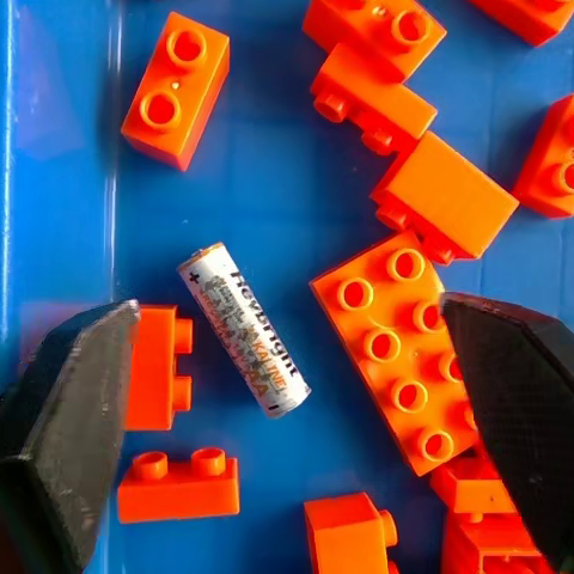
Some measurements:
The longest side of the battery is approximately 4.8 cm.
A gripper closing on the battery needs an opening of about 1.3 cm.
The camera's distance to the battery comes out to 12.1 cm.
